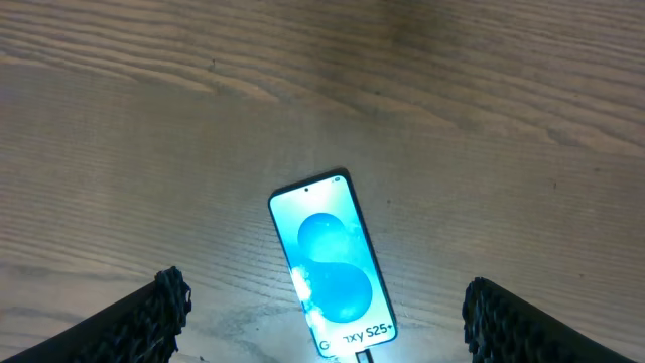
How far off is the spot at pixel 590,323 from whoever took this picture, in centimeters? It's 29.3 cm away.
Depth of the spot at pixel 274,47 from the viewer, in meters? Approximately 0.294 m.
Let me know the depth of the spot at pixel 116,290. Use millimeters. Depth: 309 mm.
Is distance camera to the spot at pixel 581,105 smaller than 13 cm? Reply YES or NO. NO
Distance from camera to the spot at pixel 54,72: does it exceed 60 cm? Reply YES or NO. NO
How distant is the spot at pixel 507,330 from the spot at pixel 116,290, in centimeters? Just about 34.2 cm.
